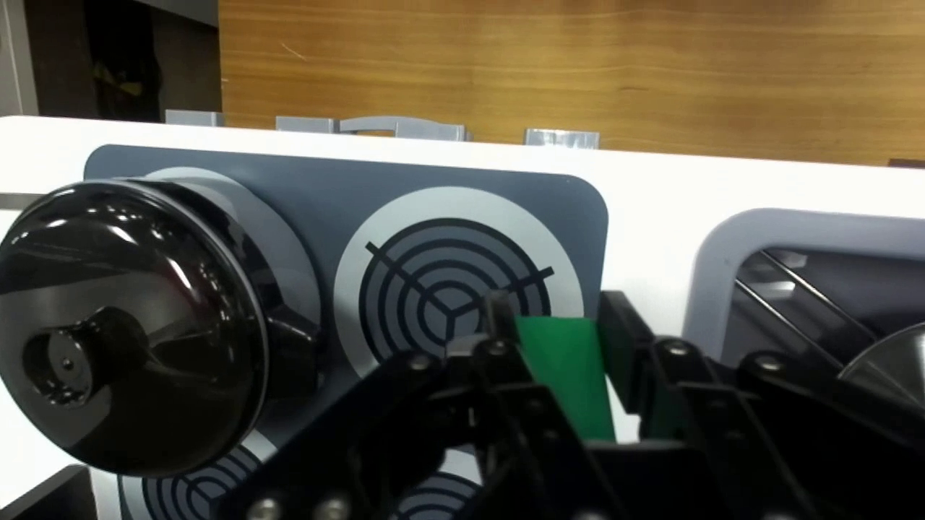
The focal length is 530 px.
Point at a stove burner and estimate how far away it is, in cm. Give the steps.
Position in the image: (448, 261)
Opposite edges: (359, 317), (525, 252)
Span in the image = sqrt((525 - 359)^2 + (317 - 252)^2) = 178 px
Actual span ≈ 8.7 cm
Depth = focal length * actual span / span in the image = 530 * 8.7 / 178 = 25.9 cm
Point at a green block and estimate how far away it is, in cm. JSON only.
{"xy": [560, 345], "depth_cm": 16.3}
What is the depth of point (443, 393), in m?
0.12
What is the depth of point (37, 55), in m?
0.78
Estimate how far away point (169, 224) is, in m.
0.19
